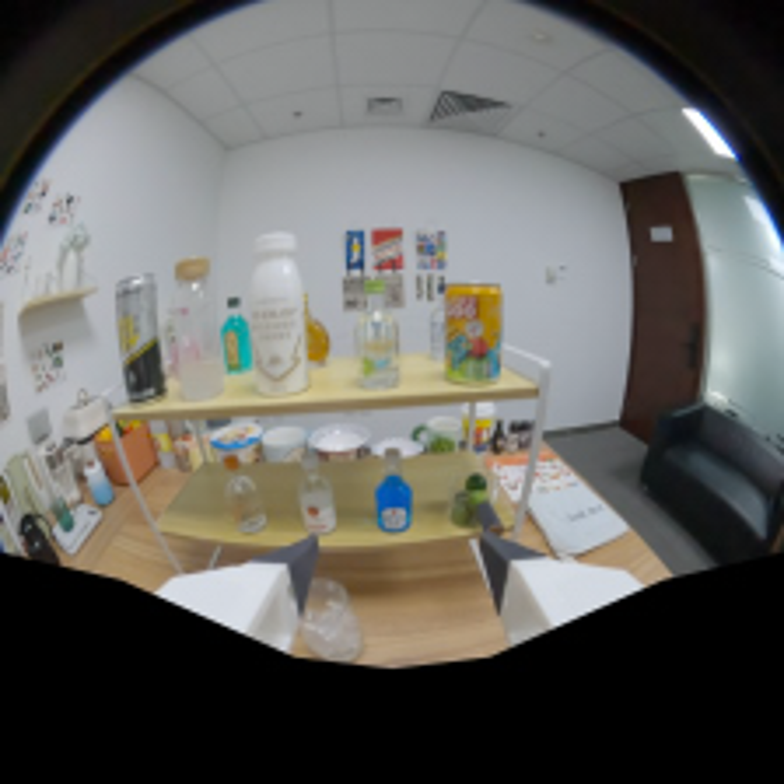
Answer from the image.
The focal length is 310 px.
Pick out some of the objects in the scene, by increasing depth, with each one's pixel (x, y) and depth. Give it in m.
clear plastic cup: [330, 628], 0.232 m
clear glass bottle: [194, 309], 0.240 m
white bottle: [278, 306], 0.242 m
yellow drink can: [474, 313], 0.252 m
clear glass bottle: [376, 334], 0.261 m
clear glass bottle: [243, 498], 0.299 m
clear glass bottle: [316, 491], 0.305 m
blue bottle: [393, 502], 0.311 m
two-tier shelf rack: [197, 512], 0.337 m
teal bottle: [236, 341], 0.353 m
clear glass bottle: [316, 334], 0.365 m
white bowl: [337, 442], 0.766 m
white bowl: [407, 446], 0.786 m

